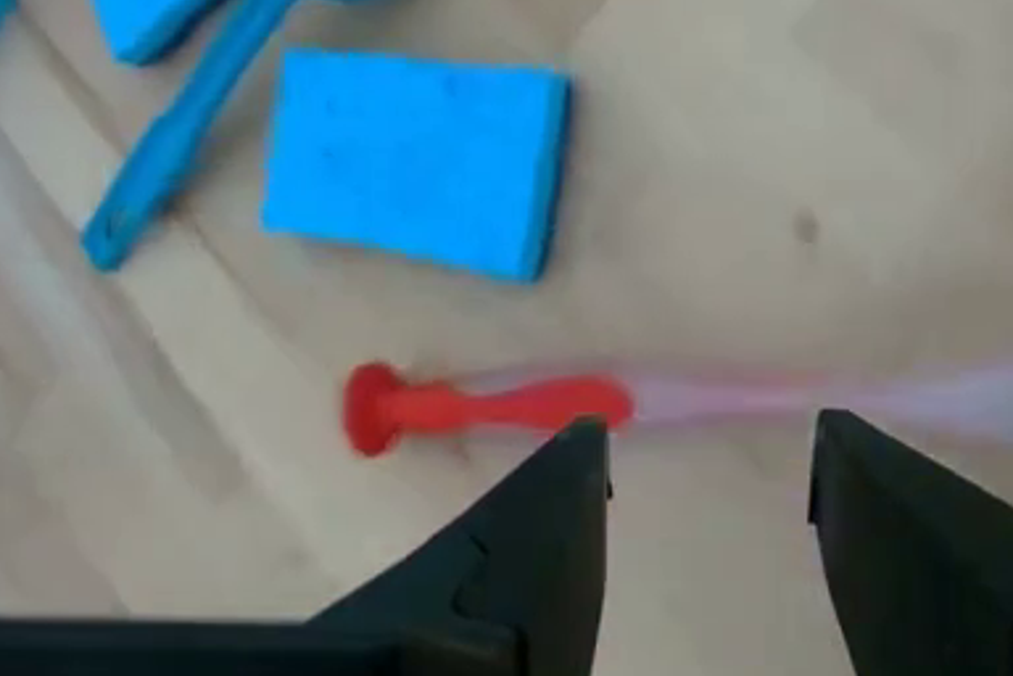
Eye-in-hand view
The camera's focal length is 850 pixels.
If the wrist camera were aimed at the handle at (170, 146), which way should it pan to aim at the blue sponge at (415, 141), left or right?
right
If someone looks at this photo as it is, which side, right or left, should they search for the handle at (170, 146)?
left
